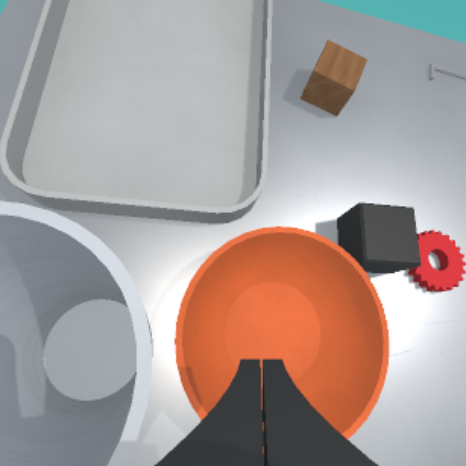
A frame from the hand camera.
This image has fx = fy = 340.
- How far should I advance the hand so its fingertips are level with the gear at pixel (447,263)? Measure in inches. Format: JSON
- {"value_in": 4.0}
- Where is the tray at pixel (147,76) relative to my fingertips, in my own frame? Measure in inches. Format: JSON Use signs: + is right and up and forward.
- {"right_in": -2.7, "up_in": 5.0, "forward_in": 4.6}
- If we only count the gripper's forward direction, how far is the block at pixel (380,237) from the fingertips? Measure in inches. Format: JSON
- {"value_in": 2.9}
- Which side of the fingers is the cube at pixel (334,78) on, and how far over? Measure in inches. Format: JSON Count right as positive.
- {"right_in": 1.8}
